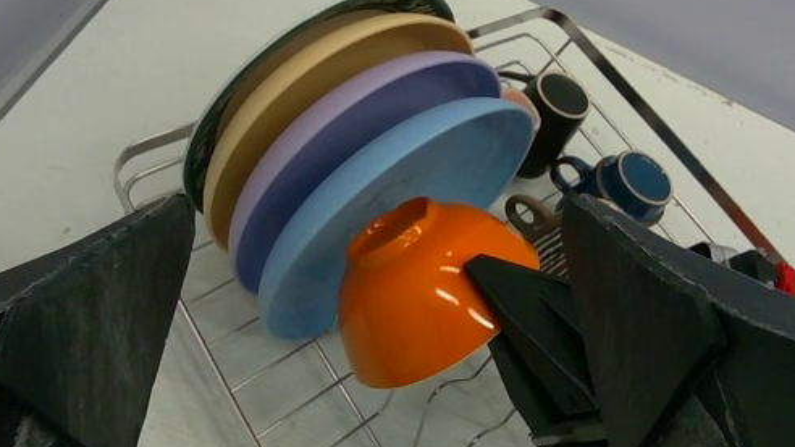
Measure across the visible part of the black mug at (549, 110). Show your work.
Actual size ≈ 7.4 cm
Edge pixels: (543, 73), (557, 159)
Size in pixels = √((557 − 543)² + (159 − 73)²) = 87 px
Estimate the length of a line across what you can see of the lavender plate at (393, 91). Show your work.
Actual size ≈ 15.9 cm
Edge pixels: (228, 243), (462, 53)
Size in pixels = √((462 − 228)² + (243 − 53)²) = 301 px
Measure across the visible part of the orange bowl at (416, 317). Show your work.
Actual size ≈ 10.5 cm
Edge pixels: (344, 344), (507, 226)
Size in pixels = √((507 − 344)² + (344 − 226)²) = 201 px
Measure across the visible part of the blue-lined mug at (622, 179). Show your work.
Actual size ≈ 9.3 cm
Edge pixels: (565, 156), (670, 199)
Size in pixels = √((670 − 565)² + (199 − 156)²) = 113 px
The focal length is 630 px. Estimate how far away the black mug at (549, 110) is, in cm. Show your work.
Depth = focal length × actual size / size in pixels = 630 × 7.4 / 87 = 53.6 cm
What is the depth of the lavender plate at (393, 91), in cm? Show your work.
Depth = focal length × actual size / size in pixels = 630 × 15.9 / 301 = 33.3 cm
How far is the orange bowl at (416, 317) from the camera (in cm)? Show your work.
Depth = focal length × actual size / size in pixels = 630 × 10.5 / 201 = 32.9 cm
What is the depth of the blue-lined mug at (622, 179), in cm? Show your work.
Depth = focal length × actual size / size in pixels = 630 × 9.3 / 113 = 51.8 cm
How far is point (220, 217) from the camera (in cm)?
34.1
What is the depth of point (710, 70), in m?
0.79
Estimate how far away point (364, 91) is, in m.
0.30
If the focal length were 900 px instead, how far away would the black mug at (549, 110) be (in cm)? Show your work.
Depth = focal length × actual size / size in pixels = 900 × 7.4 / 87 = 76.6 cm
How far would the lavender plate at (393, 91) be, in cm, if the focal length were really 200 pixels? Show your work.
Depth = focal length × actual size / size in pixels = 200 × 15.9 / 301 = 10.6 cm
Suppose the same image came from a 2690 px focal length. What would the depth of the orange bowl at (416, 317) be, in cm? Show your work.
Depth = focal length × actual size / size in pixels = 2690 × 10.5 / 201 = 140.5 cm
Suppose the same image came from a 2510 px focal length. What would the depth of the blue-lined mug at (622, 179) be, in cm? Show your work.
Depth = focal length × actual size / size in pixels = 2510 × 9.3 / 113 = 206.6 cm
